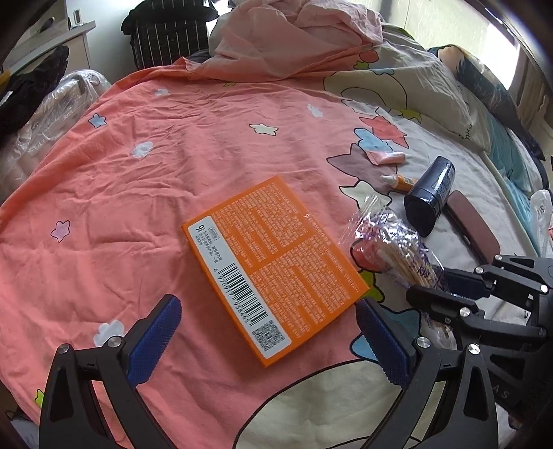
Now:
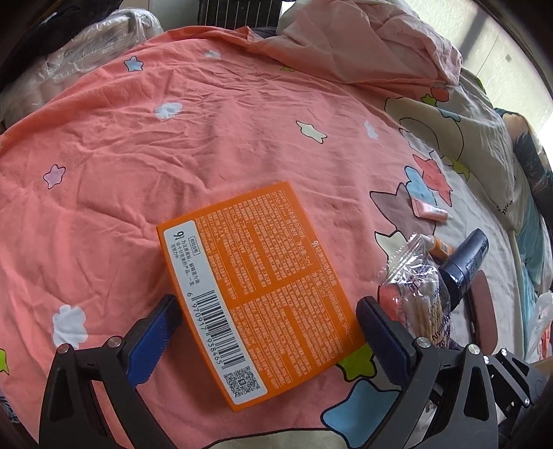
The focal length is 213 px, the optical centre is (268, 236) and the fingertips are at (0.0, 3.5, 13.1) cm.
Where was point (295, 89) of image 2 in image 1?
[241, 99]
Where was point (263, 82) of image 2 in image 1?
[213, 102]
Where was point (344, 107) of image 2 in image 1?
[287, 100]
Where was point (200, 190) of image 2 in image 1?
[190, 198]
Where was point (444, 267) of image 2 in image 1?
[411, 192]
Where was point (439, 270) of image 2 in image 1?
[407, 197]
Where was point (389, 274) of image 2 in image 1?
[362, 213]
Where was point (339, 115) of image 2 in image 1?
[285, 107]
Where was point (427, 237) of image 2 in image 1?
[389, 176]
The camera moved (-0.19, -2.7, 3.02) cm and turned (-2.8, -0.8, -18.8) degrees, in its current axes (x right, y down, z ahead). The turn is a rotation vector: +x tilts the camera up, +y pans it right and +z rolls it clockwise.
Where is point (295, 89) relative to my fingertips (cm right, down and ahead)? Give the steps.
Match in image 1: (241, 99)
Lens distortion: too large to triangulate
Estimated depth ≈ 23.1 cm
Right of the camera ≈ 3.6 cm
Down from the camera ≈ -19.4 cm
Offset = (right, down, depth) − fingertips = (3.6, -19.4, 23.1) − (0.0, 3.5, 13.1) = (3.6, -22.9, 10.0) cm
Is that point where the fingertips would close? no
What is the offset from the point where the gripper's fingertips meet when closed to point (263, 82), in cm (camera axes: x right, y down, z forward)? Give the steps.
Match in image 1: (213, 102)
Lens distortion: too large to triangulate
Estimated depth ≈ 23.2 cm
Right of the camera ≈ -0.6 cm
Down from the camera ≈ -20.9 cm
Offset = (right, down, depth) − fingertips = (-0.6, -20.9, 23.2) − (0.0, 3.5, 13.1) = (-0.6, -24.4, 10.1) cm
Is that point where the fingertips would close? no
